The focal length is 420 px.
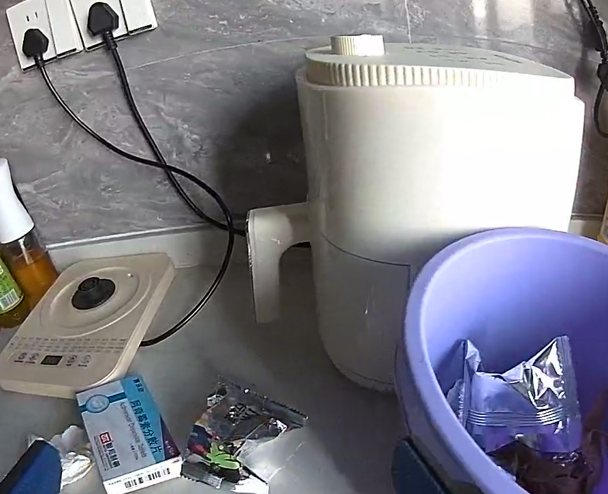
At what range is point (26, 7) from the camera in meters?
0.35

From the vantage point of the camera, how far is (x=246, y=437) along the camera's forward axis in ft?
0.86

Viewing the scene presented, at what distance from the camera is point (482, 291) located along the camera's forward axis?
0.753 ft

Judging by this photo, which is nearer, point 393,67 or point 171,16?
point 393,67

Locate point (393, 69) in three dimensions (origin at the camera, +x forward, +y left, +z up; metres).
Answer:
(0.207, -0.050, 0.096)

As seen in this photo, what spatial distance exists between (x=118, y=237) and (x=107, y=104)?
0.18m

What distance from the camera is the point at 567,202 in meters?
0.25

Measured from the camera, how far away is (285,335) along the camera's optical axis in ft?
1.33

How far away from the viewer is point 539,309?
0.786ft

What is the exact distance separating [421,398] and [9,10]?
1.788ft

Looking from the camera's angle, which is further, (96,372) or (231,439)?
(96,372)

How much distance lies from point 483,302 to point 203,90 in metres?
0.35

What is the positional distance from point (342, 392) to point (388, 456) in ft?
0.24

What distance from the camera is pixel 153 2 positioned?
37.3 centimetres

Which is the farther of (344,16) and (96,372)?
(344,16)

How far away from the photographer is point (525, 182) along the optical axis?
0.23 metres

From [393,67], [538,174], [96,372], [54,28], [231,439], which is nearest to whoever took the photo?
[393,67]

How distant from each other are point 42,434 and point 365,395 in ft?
0.99

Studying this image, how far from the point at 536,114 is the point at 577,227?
0.37m

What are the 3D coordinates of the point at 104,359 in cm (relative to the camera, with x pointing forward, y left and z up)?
(35.0, 18.6, -10.3)

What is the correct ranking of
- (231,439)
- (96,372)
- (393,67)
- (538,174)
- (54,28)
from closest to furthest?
(393,67) → (538,174) → (231,439) → (96,372) → (54,28)

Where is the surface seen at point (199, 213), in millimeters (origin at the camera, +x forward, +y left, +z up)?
(492, 124, 42)

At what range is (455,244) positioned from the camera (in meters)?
0.22
